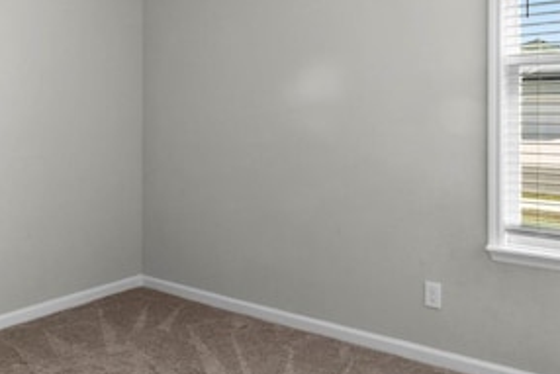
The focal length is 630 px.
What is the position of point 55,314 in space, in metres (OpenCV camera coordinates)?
(-1.36, 0.76, 3.80)

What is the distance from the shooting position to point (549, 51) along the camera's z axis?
277 cm

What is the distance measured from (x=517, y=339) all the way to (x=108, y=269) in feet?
8.29

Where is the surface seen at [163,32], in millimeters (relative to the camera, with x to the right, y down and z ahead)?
(-786, -1043, 4084)

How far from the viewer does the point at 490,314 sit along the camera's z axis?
9.81 ft

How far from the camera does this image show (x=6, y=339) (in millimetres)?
3397

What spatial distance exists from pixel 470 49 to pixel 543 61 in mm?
311

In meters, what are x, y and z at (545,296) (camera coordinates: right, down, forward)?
(1.14, 0.46, 2.84)

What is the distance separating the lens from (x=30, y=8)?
11.5 feet

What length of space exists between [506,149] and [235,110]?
63.0 inches

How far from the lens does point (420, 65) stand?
10.0 feet

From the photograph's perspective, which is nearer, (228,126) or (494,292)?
(494,292)

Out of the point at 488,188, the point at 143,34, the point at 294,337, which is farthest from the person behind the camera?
the point at 143,34

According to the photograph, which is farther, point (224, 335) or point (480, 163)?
point (224, 335)

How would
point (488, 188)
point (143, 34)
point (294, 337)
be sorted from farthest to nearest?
point (143, 34) → point (294, 337) → point (488, 188)

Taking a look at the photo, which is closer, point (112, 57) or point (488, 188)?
point (488, 188)

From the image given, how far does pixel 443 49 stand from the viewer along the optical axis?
9.76 feet

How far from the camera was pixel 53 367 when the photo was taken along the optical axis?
306 cm

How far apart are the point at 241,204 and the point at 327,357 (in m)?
1.06

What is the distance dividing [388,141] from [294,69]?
2.32ft

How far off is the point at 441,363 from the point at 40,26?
9.39ft

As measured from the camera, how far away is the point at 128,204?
4.26 m

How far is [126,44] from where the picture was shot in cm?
410
